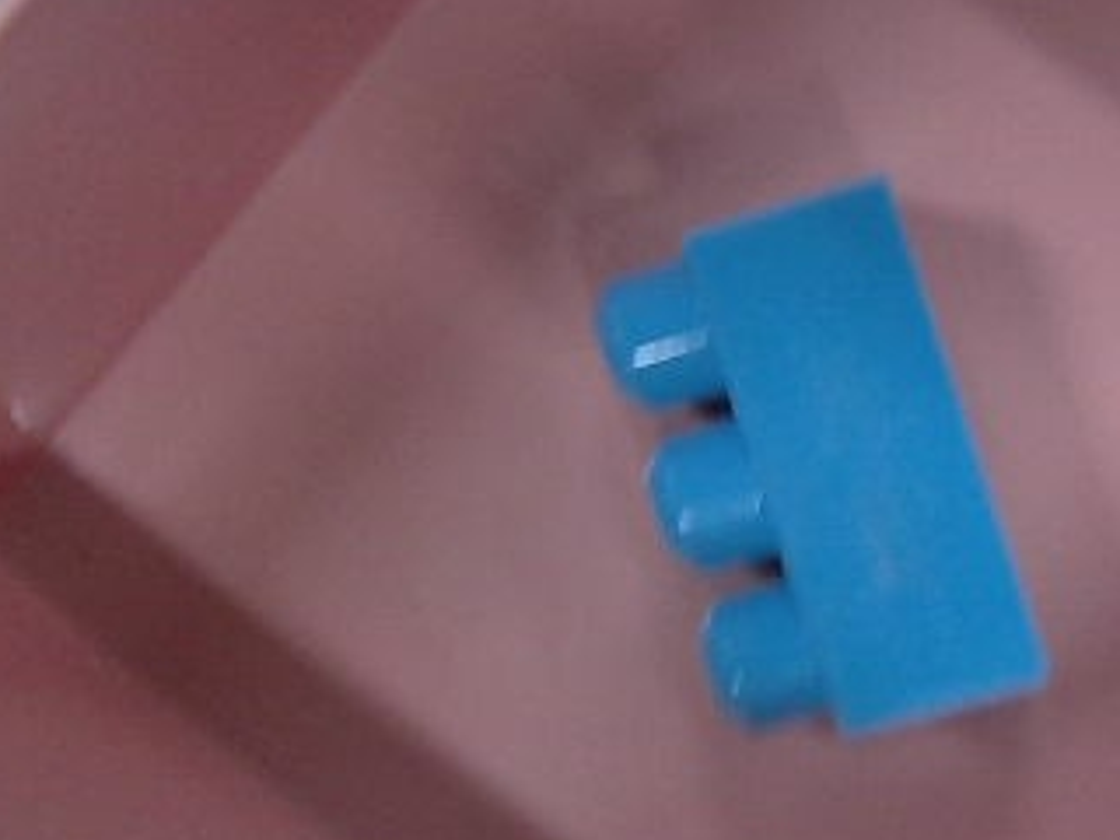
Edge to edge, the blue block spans six centimetres.
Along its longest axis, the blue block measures nine centimetres.
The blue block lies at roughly twenty-eight centimetres from the camera.
